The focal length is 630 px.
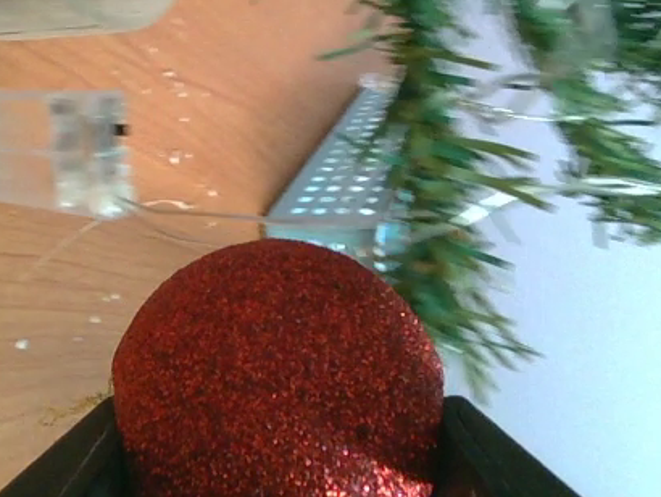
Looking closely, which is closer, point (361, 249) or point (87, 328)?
point (87, 328)

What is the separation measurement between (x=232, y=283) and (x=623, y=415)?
2.456ft

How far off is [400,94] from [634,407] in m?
0.70

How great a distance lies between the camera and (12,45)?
0.21 metres

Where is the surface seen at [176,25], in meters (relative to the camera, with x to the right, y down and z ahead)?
(-0.077, -0.112, 0.303)

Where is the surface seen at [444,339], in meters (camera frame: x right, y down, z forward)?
(0.024, 0.020, 0.141)

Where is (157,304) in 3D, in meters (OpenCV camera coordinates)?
(-0.024, 0.008, 0.087)

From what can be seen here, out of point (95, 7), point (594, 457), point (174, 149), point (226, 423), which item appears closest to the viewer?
point (226, 423)

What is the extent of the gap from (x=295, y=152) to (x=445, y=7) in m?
0.34

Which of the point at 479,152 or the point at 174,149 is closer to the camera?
the point at 479,152

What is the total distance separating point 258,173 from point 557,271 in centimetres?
48.2

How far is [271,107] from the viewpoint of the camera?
0.42 meters

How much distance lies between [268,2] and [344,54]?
16.3 cm

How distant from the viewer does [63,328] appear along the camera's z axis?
248mm

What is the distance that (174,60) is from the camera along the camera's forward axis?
12.00 inches

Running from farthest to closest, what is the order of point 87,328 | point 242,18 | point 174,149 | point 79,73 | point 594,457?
point 594,457, point 242,18, point 174,149, point 87,328, point 79,73

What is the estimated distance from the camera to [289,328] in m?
0.08

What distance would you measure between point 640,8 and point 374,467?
126 millimetres

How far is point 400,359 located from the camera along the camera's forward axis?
8.6 cm

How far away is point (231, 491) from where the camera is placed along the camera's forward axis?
3.00 inches

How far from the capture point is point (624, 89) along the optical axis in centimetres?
17.3

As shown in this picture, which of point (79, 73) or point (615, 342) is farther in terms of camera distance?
point (615, 342)

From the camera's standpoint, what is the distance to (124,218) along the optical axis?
280 mm
